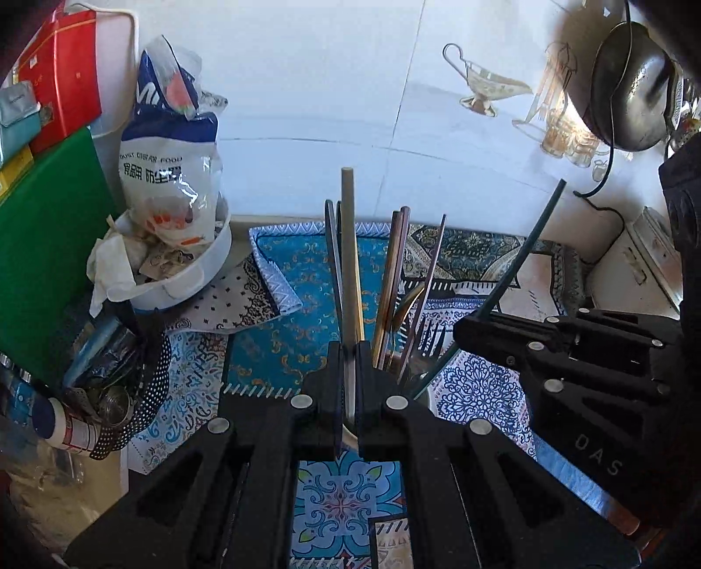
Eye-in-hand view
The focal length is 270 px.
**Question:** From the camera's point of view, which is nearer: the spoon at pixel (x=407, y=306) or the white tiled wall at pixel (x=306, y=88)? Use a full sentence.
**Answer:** Of the spoon at pixel (x=407, y=306) and the white tiled wall at pixel (x=306, y=88), the lower depth value goes to the spoon.

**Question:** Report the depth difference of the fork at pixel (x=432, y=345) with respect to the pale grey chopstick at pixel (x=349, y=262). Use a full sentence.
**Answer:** With the pale grey chopstick at pixel (x=349, y=262) set to zero depth, the fork at pixel (x=432, y=345) sits at 21.2 cm.

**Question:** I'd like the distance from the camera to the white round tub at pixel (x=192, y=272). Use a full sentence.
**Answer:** The depth at the white round tub at pixel (x=192, y=272) is 24.0 cm.

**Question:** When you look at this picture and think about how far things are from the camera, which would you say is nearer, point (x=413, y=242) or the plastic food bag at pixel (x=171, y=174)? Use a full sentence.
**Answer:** In the comparison between point (x=413, y=242) and the plastic food bag at pixel (x=171, y=174), the closer to the camera is the plastic food bag at pixel (x=171, y=174).

